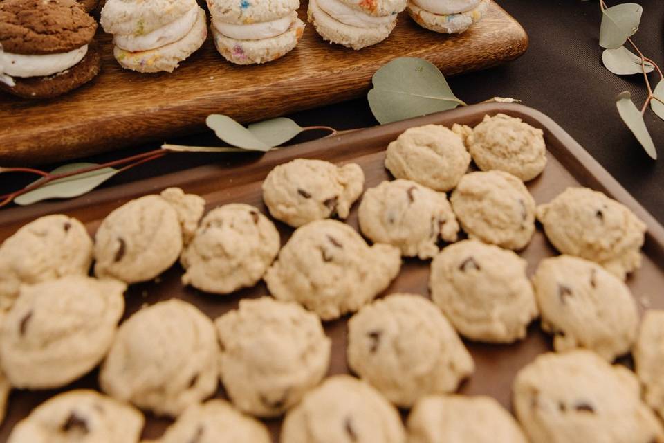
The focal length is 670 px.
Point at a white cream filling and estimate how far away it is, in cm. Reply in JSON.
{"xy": [159, 34], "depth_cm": 36.2}
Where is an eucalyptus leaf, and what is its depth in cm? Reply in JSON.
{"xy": [68, 183], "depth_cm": 31.5}
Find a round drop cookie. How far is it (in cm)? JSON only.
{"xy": [331, 268], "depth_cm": 28.2}
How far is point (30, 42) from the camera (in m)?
0.34
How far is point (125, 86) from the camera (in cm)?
36.7
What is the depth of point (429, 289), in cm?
29.0
